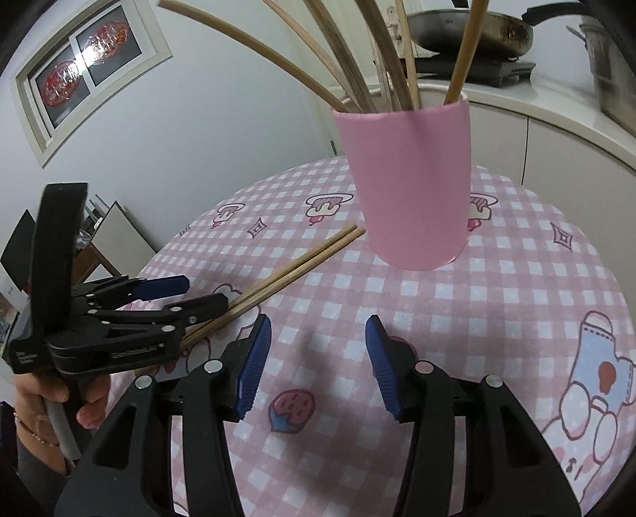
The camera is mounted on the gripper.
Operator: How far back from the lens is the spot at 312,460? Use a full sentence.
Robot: Relative to the camera, the spot at 312,460 sits at a depth of 0.098 metres.
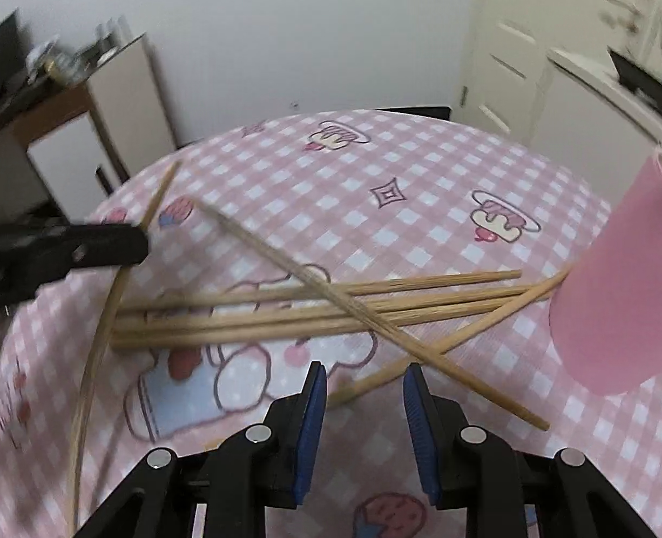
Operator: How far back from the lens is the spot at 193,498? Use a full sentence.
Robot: Relative to the camera, the spot at 193,498 sits at a depth of 0.063 metres.
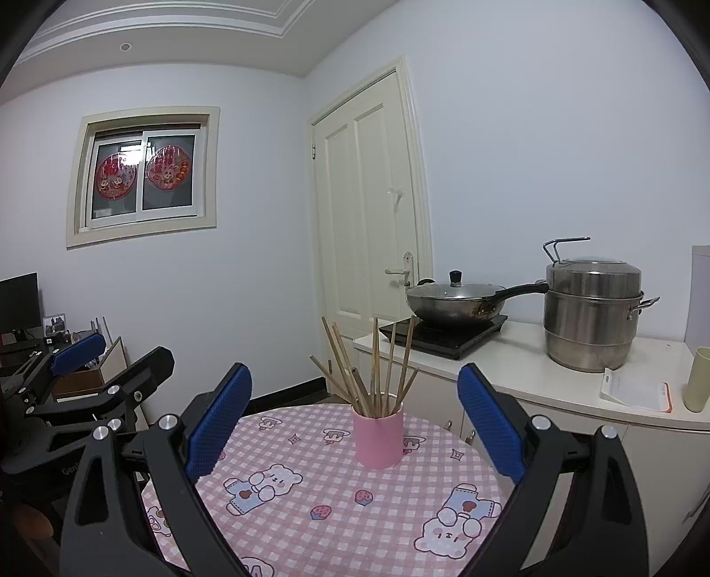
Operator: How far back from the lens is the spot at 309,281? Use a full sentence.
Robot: Relative to the camera, the spot at 309,281 sits at a depth of 1.918 metres.
